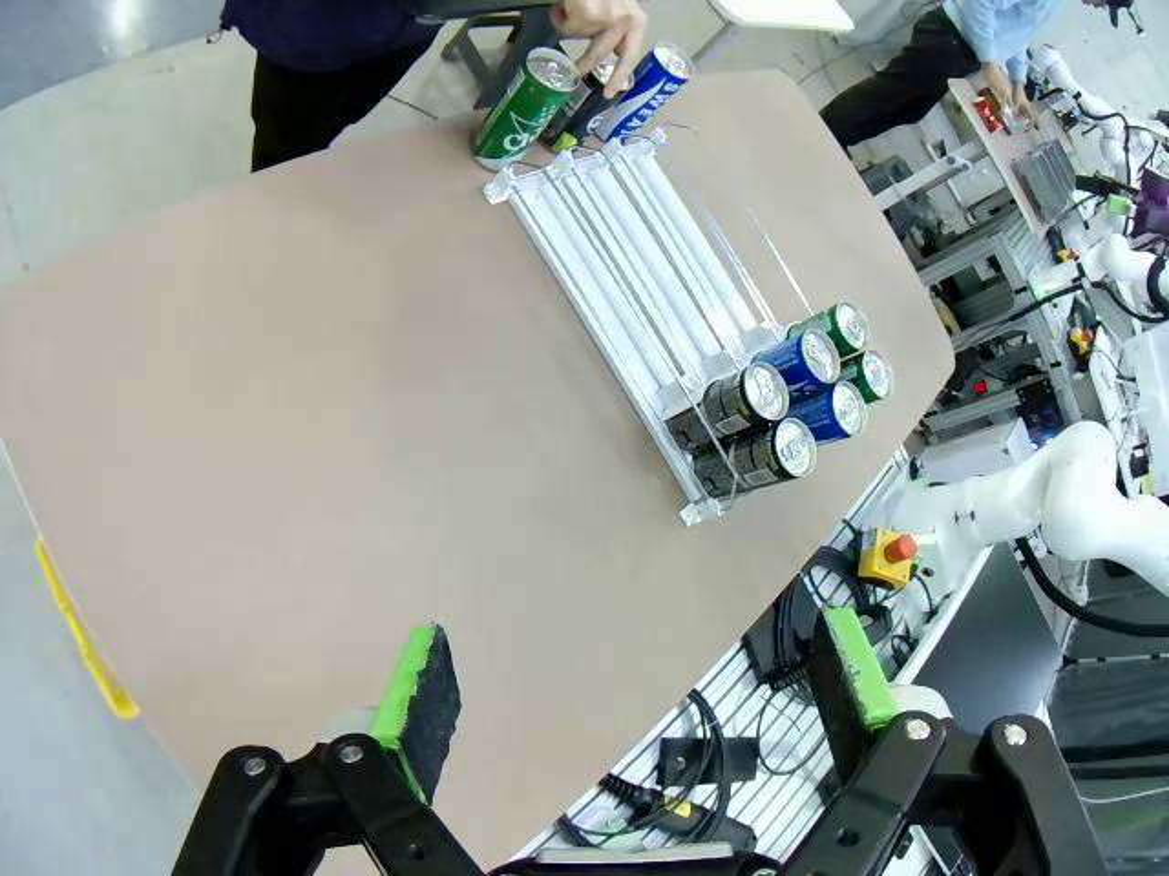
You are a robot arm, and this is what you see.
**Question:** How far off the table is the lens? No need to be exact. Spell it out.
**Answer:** Four hundred ninety-one millimetres.

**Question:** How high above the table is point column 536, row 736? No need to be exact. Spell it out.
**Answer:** Zero millimetres.

